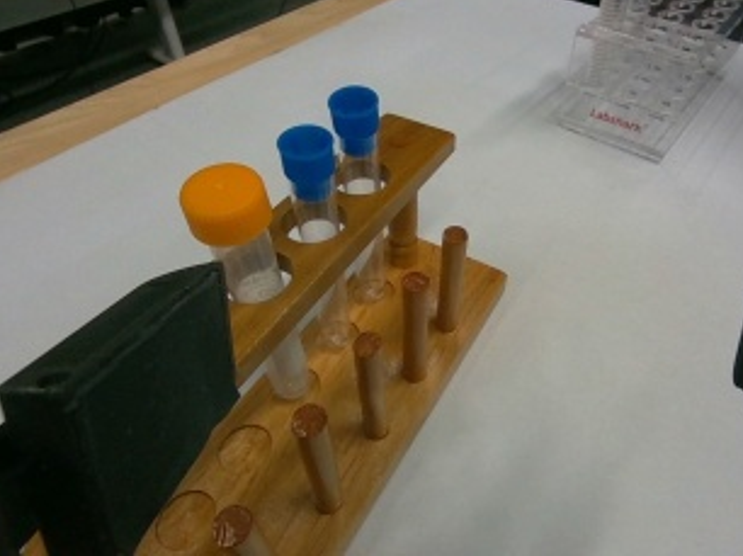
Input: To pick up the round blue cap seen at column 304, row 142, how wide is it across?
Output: 0.015 metres.
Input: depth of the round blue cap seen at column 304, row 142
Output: 0.155 metres.
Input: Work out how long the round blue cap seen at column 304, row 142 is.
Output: 0.022 metres.
